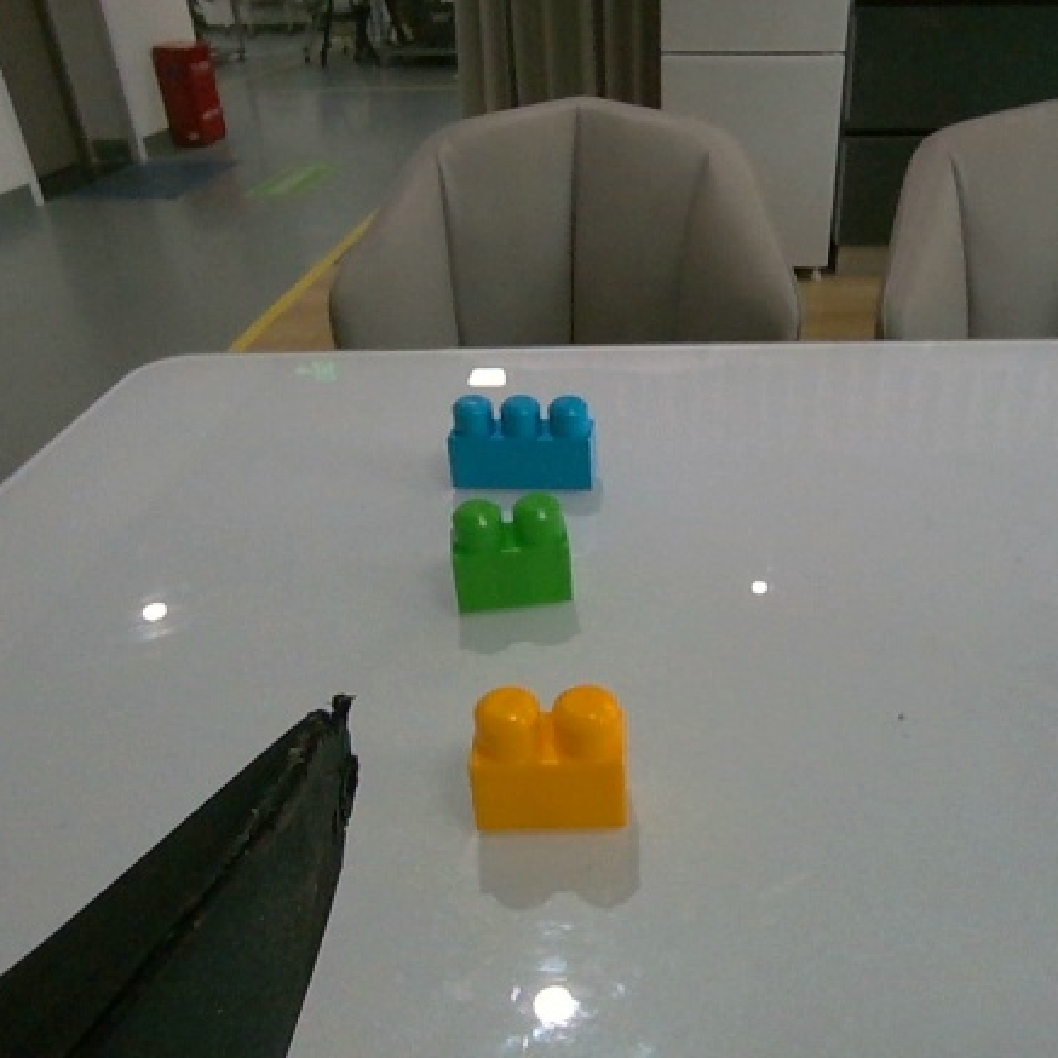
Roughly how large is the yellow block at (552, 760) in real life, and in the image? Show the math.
Actual size ≈ 6.2 cm
Edges: (470, 760), (625, 760)
Size in the image = 625 - 470 = 155 px
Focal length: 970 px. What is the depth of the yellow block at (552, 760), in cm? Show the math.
Distance from the camera = focal length · actual size / size in the image = 970 · 6.2 / 155 = 38.8 cm
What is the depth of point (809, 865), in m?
0.388
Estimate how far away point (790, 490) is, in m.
0.652
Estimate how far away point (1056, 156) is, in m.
1.021
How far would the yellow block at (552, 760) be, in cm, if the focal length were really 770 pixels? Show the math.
Distance from the camera = focal length · actual size / size in the image = 770 · 6.2 / 155 = 30.8 cm
